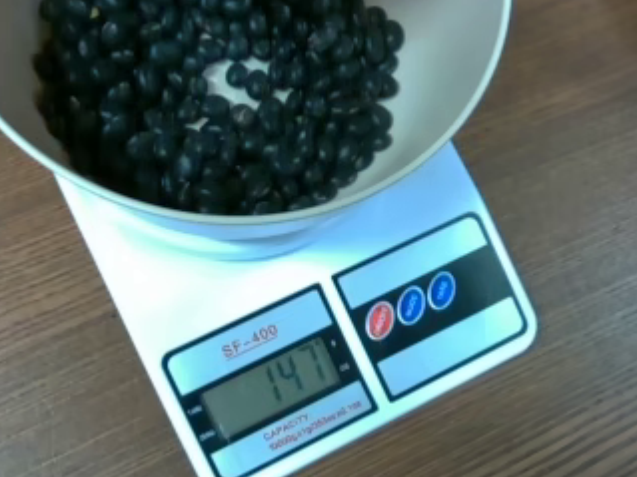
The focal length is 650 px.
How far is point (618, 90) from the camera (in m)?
0.315
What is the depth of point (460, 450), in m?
0.279
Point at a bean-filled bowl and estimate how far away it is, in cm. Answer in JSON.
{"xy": [234, 100], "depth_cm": 24.2}
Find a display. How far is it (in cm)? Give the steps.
Location: (296, 374)
Endpoints: (213, 418), (330, 359)
Size in the image = sqrt((330 - 213)^2 + (418 - 359)^2) = 131 px
True size ≈ 5.1 cm
Depth = focal length * true size / size in the image = 650 * 5.1 / 131 = 25.3 cm
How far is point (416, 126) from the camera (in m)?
0.222
